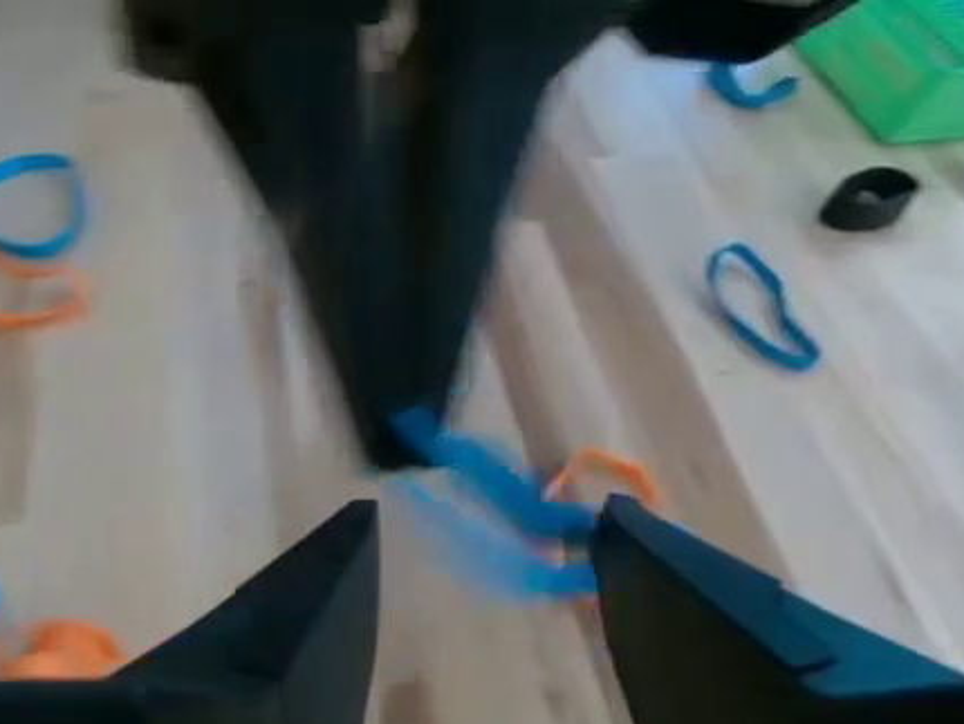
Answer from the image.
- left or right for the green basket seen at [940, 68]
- Right.
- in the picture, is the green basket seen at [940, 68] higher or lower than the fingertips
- Higher.
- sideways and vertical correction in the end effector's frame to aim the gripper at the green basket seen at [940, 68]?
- 268 millimeters to the right and 88 millimeters up.
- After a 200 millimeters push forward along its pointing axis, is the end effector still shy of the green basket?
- Yes.
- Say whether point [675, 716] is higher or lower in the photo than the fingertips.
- Lower.
